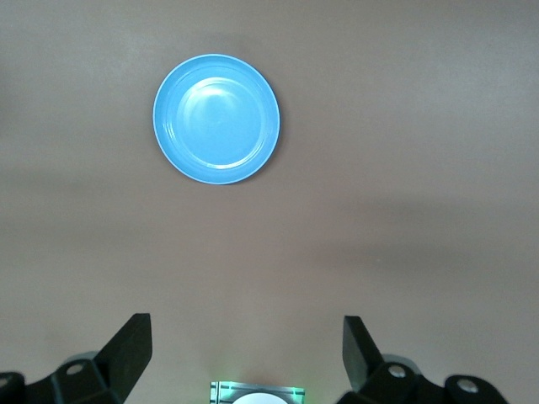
What's the range from the camera to the light-blue plate, in centimetres? Format: JSON Answer: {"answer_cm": 52.0}
how wide would u say the light-blue plate is
Measure in centimetres. Format: JSON Answer: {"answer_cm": 19.9}
